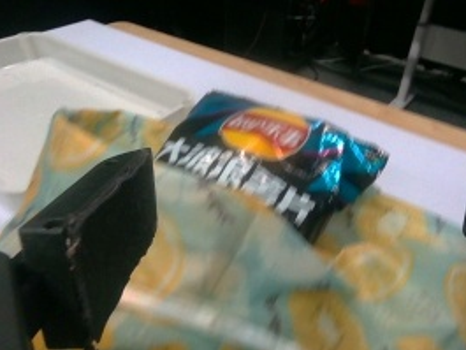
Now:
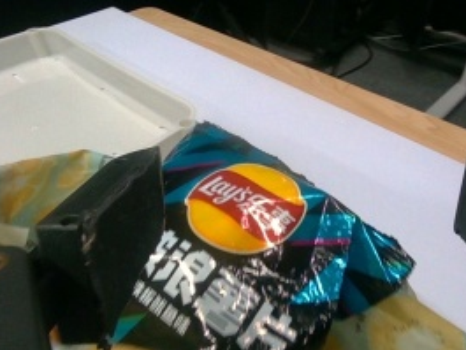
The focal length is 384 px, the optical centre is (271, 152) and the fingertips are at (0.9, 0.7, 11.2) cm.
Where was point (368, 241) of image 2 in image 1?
[355, 148]
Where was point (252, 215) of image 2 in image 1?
[272, 136]
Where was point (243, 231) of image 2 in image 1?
[267, 145]
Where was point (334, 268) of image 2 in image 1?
[333, 167]
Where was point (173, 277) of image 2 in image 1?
[223, 172]
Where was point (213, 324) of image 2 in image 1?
[257, 199]
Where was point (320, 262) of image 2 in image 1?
[324, 163]
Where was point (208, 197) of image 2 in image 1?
[237, 127]
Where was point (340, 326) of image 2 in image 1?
[336, 218]
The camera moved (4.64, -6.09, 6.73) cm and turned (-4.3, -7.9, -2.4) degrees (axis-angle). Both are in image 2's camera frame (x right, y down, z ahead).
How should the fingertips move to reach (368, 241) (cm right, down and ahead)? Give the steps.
In image 1: (355, 148)
Lens distortion: small
Corrected for the turn = (355, 148) rotated by (4.3, 7.9, 2.4) degrees = (414, 123)
Disparity in y = 123 - 241 = -118 px
Pixels from centre = 123 - 152 = -29 px
Depth = (focal length * move down - pixels from centre * move ahead) / disparity = (384 * (-6.09) - (-29) * 6.73) / (-118) = (-2338.56 - (-195.17)) / (-118) = -2143.39 / (-118) = 18.2 cm
Right of the camera = (x - centre x) * depth / focal length = (368 - 271) * 18.2 / 384 = 4.6 cm
Down from the camera = (y - centre y) * depth / focal length = (241 - 152) * 18.2 / 384 = 4.2 cm
From the fingertips = (right, down, depth) - fingertips = (4.6, 4.2, 18.2) - (0.9, 0.7, 11.2) = (3.7, 3.5, 7.0) cm
Is that point where the fingertips would close? no
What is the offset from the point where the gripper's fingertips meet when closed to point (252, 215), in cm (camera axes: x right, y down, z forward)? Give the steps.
In image 1: (272, 136)
Lens distortion: small
Corrected for the turn = (272, 136) rotated by (4.3, 7.9, 2.4) degrees = (327, 108)
Disparity in y = 108 - 215 = -107 px
Pixels from centre = 108 - 152 = -44 px
Depth = (focal length * move down - pixels from centre * move ahead) / disparity = (384 * (-6.09) - (-44) * 6.73) / (-107) = (-2338.56 - (-296.12)) / (-107) = -2042.44 / (-107) = 19.1 cm
Right of the camera = (x - centre x) * depth / focal length = (252 - 271) * 19.1 / 384 = -0.9 cm
Down from the camera = (y - centre y) * depth / focal length = (215 - 152) * 19.1 / 384 = 3.1 cm
From the fingertips = (right, down, depth) - fingertips = (-0.9, 3.1, 19.1) - (0.9, 0.7, 11.2) = (-1.8, 2.4, 7.9) cm
Is that point where the fingertips would close? no
